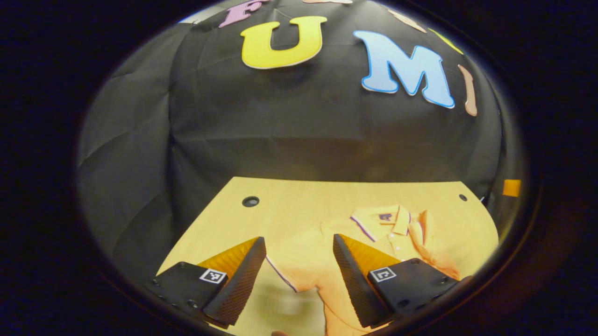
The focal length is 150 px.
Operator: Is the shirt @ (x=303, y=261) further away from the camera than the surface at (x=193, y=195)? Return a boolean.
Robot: false
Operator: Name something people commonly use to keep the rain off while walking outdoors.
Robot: an umbrella
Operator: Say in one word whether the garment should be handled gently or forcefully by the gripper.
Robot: Gently
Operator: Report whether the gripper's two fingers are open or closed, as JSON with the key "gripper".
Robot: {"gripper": "open"}
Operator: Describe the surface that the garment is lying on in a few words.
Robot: a light wooden tabletop
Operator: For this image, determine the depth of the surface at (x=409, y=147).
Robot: approx. 438 mm
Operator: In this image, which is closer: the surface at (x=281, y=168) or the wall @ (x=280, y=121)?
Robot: the wall @ (x=280, y=121)
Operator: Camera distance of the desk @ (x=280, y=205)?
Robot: approx. 441 mm
